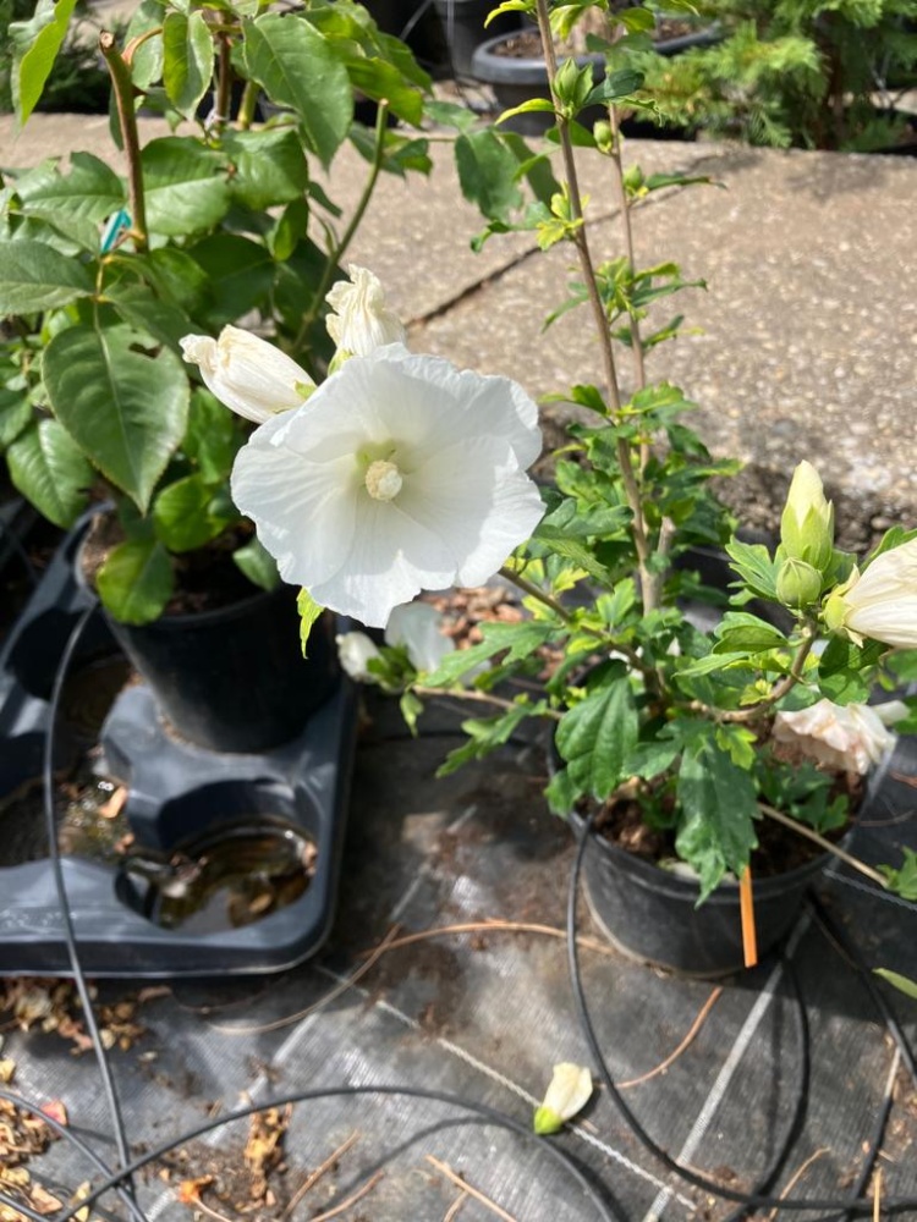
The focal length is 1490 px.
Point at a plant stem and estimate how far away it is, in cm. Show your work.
Pixel: (350, 230)
Opposite edges: (294, 354), (386, 103)
Size in pixels = sqrt((386 - 294)^2 + (354 - 103)^2) = 267 px
Physical size ≈ 15.4 cm
Depth = focal length * physical size / size in pixels = 1490 * 15.4 / 267 = 85.9 cm
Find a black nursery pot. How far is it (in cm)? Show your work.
Pixel: (676, 915)
Opposite edges: (586, 898), (794, 923)
Size in pixels = sqrt((794 - 586)^2 + (923 - 898)^2) = 209 px
Physical size ≈ 12.2 cm
Depth = focal length * physical size / size in pixels = 1490 * 12.2 / 209 = 87.0 cm
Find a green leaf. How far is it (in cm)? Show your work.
Pixel: (117, 403)
Opposite edges: (78, 328), (157, 479)
Size in pixels = sqrt((157 - 78)^2 + (479 - 328)^2) = 170 px
Physical size ≈ 8.5 cm
Depth = focal length * physical size / size in pixels = 1490 * 8.5 / 170 = 74.5 cm
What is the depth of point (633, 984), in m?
0.915
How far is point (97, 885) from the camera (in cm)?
94.2
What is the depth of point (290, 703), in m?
1.011
